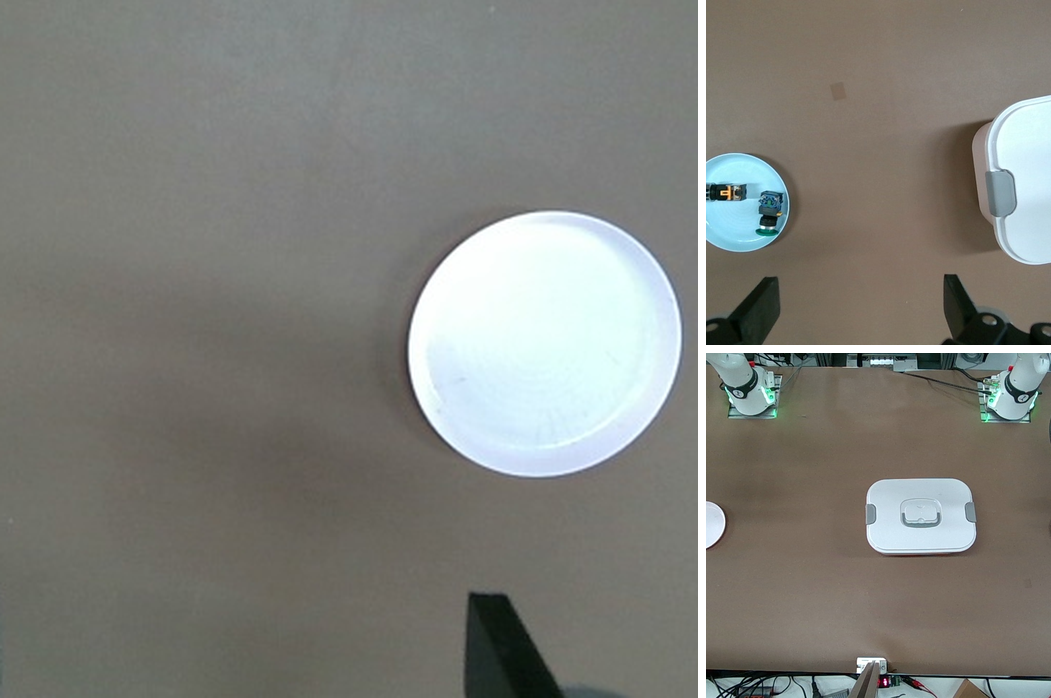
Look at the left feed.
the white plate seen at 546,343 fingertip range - 0.44 m
